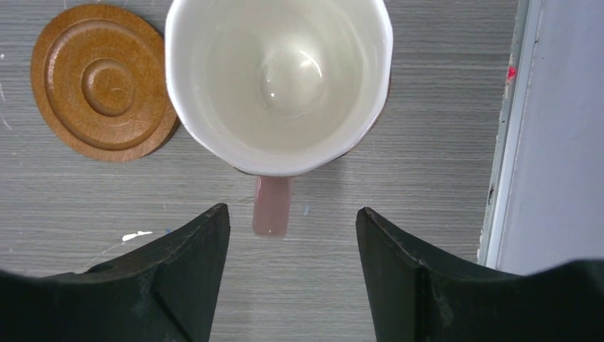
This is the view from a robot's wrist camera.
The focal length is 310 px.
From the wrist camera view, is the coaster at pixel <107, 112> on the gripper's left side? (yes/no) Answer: Yes.
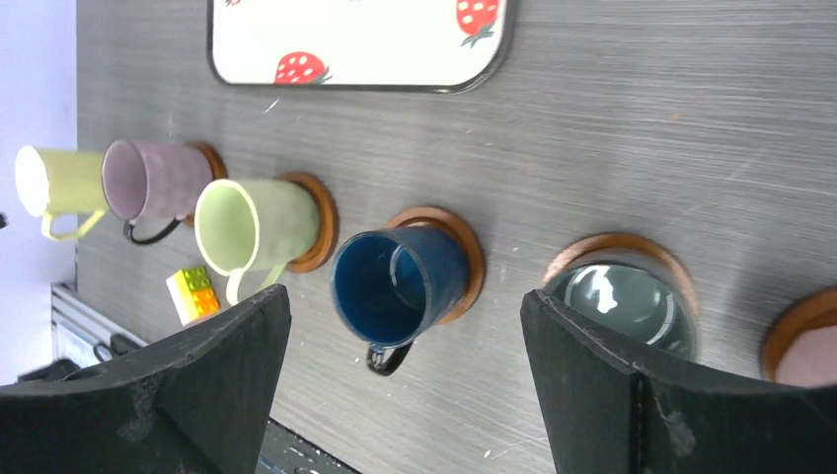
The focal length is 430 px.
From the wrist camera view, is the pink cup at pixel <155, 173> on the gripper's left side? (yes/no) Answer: Yes.
